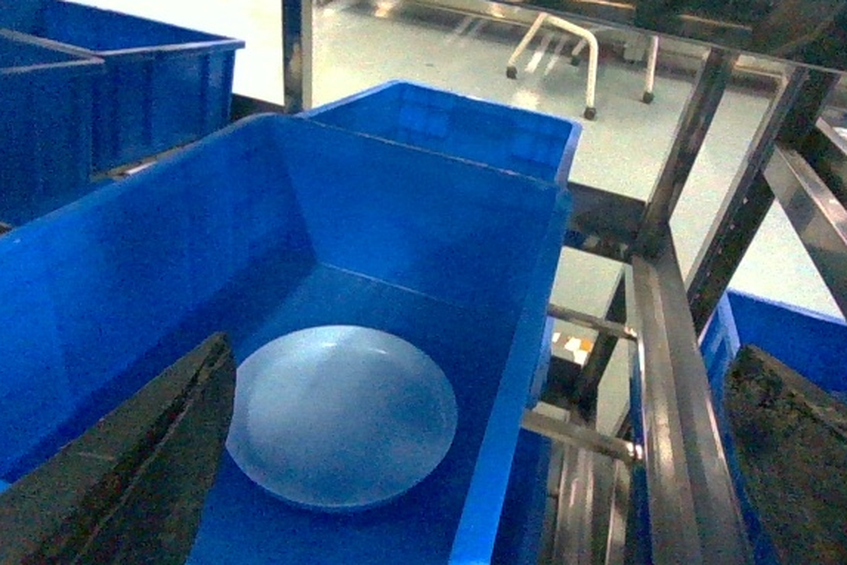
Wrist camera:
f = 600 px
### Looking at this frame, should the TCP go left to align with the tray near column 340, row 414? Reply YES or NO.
YES

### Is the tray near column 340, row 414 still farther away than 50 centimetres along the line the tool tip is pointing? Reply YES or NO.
NO

